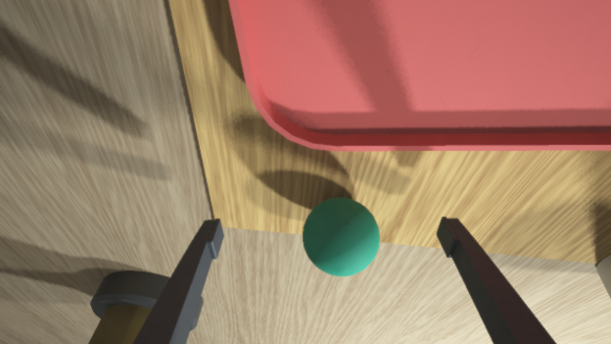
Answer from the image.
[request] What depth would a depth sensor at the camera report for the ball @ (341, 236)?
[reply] Roughly 0.138 m
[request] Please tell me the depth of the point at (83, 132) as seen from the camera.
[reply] Roughly 0.148 m
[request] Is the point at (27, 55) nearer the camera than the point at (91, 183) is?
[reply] Yes
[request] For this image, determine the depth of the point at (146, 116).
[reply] Roughly 0.138 m
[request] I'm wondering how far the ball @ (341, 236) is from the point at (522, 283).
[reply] Roughly 0.178 m
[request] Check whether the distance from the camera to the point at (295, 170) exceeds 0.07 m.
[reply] Yes
